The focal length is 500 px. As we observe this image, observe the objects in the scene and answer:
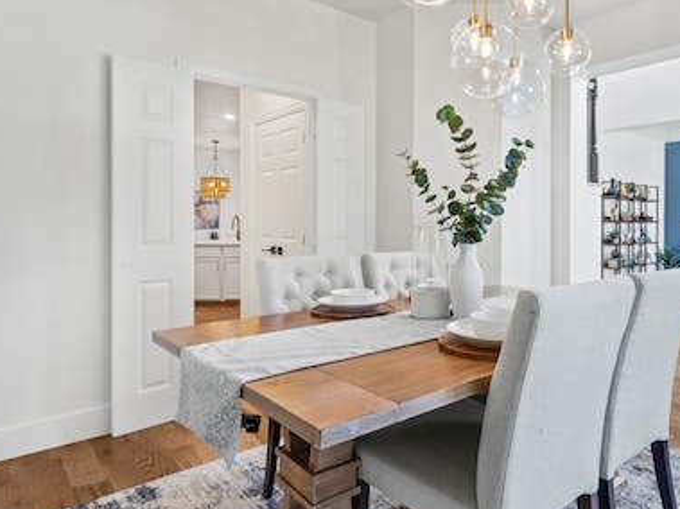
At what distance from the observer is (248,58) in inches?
135

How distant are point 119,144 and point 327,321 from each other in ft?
5.72

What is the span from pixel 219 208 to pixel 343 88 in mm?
5271

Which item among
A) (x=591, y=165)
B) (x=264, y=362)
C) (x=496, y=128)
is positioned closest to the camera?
(x=264, y=362)

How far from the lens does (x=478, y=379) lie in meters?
1.24

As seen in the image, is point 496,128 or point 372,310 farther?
point 496,128

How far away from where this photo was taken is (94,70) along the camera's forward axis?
117 inches

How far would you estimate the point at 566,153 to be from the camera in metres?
3.79

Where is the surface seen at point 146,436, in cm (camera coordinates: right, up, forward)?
(-100, -97, 304)

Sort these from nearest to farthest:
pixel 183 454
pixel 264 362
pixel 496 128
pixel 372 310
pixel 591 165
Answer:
pixel 264 362
pixel 372 310
pixel 183 454
pixel 496 128
pixel 591 165

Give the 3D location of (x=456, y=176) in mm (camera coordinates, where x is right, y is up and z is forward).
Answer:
(909, 605, 3725)

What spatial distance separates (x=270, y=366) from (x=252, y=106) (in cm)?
379

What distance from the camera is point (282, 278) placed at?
2307 millimetres

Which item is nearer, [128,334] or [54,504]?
[54,504]

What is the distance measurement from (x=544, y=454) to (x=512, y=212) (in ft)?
9.08

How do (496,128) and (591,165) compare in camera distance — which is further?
(591,165)

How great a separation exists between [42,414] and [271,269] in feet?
5.12

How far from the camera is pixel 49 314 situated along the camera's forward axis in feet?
9.72

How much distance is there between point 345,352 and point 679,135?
8.73 m

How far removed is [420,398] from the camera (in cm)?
115

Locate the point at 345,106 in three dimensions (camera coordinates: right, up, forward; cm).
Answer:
(6, 114, 382)

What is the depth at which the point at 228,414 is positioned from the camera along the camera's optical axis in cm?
134

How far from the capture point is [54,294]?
9.74 ft
